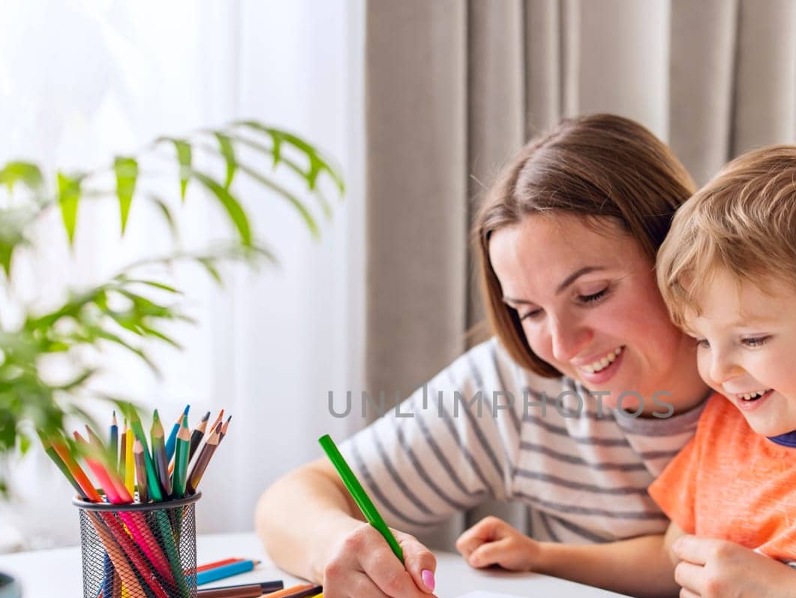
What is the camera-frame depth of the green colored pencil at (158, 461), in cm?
79.9
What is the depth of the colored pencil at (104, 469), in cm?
78.2
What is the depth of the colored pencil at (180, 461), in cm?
81.4
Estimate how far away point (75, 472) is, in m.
0.785
